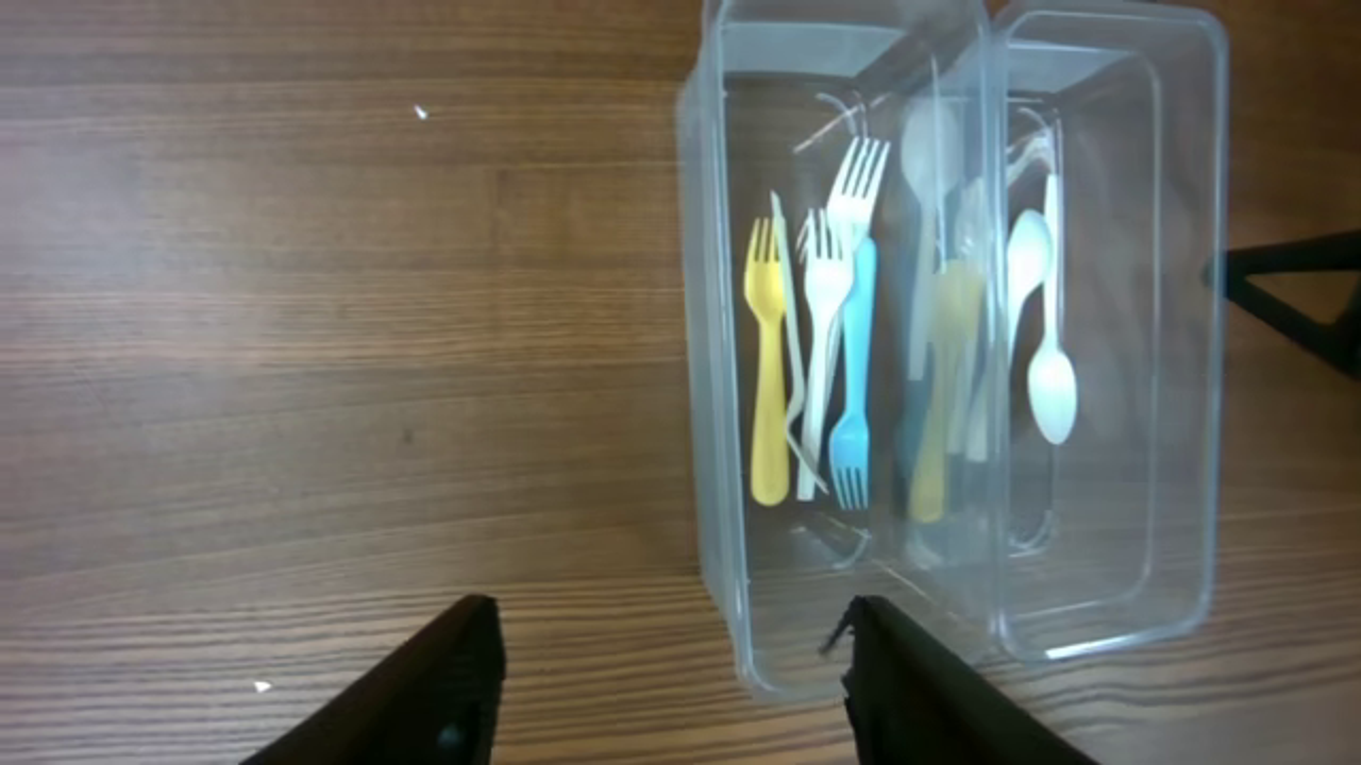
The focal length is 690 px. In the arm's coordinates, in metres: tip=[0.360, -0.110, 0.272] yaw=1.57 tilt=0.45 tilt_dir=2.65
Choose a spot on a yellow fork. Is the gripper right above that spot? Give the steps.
Yellow fork: at (762, 279)
Where the gripper would land: (562, 413)
Gap right in the image ≈ 0.112 m
Gap up in the image ≈ 0.075 m
Image right, in the arm's axes = (cos(yaw), sin(yaw)) = (cos(1.57), sin(1.57)) = (0.001, 1.000)
Image up, in the arm's axes = (-sin(yaw), cos(yaw)) = (-1.000, 0.001)
Move = gap right · image right + gap up · image up = 0.112 · (0.001, 1.000) + 0.075 · (-1.000, 0.001) = (-0.075, 0.112) m
Target = tip + move = (0.360, -0.110) + (-0.075, 0.112) = (0.285, 0.002) m
Distance to move = √((-0.075)² + 0.112²) = 0.135 m
Lined up (within 0.02 m)? 0.135 ≥ 0.02, so no
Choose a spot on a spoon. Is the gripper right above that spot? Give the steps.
Spoon: at (1051, 379)
Where the gripper would land: (562, 413)
Gap right in the image ≈ 0.304 m
Gap up in the image ≈ 0.017 m
Image right, in the arm's axes = (cos(yaw), sin(yaw)) = (cos(1.57), sin(1.57)) = (0.001, 1.000)
Image up, in the arm's axes = (-sin(yaw), cos(yaw)) = (-1.000, 0.001)
Move = gap right · image right + gap up · image up = 0.304 · (0.001, 1.000) + 0.017 · (-1.000, 0.001) = (-0.017, 0.304) m
Target = tip + move = (0.360, -0.110) + (-0.017, 0.304) = (0.343, 0.194) m
Distance to move = √((-0.017)² + 0.304²) = 0.304 m
Lined up (within 0.02 m)? 0.304 ≥ 0.02, so no
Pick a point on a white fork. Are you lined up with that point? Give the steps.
White fork: at (830, 275)
Where the gripper would land: (562, 413)
Gap right in the image ≈ 0.154 m
Gap up in the image ≈ 0.078 m
Image right, in the arm's axes = (cos(yaw), sin(yaw)) = (cos(1.57), sin(1.57)) = (0.001, 1.000)
Image up, in the arm's axes = (-sin(yaw), cos(yaw)) = (-1.000, 0.001)
Move = gap right · image right + gap up · image up = 0.154 · (0.001, 1.000) + 0.078 · (-1.000, 0.001) = (-0.078, 0.154) m
Target = tip + move = (0.360, -0.110) + (-0.078, 0.154) = (0.282, 0.044) m
Distance to move = √((-0.078)² + 0.154²) = 0.173 m
Lined up (within 0.02 m)? 0.173 ≥ 0.02, so no
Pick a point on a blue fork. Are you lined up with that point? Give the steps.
Blue fork: at (858, 311)
Where the gripper would land: (562, 413)
Gap right in the image ≈ 0.172 m
Gap up in the image ≈ 0.058 m
Image right, in the arm's axes = (cos(yaw), sin(yaw)) = (cos(1.57), sin(1.57)) = (0.001, 1.000)
Image up, in the arm's axes = (-sin(yaw), cos(yaw)) = (-1.000, 0.001)
Move = gap right · image right + gap up · image up = 0.172 · (0.001, 1.000) + 0.058 · (-1.000, 0.001) = (-0.058, 0.172) m
Target = tip + move = (0.360, -0.110) + (-0.058, 0.172) = (0.302, 0.062) m
Distance to move = √((-0.058)² + 0.172²) = 0.182 m
Lined up (within 0.02 m)? 0.182 ≥ 0.02, so no
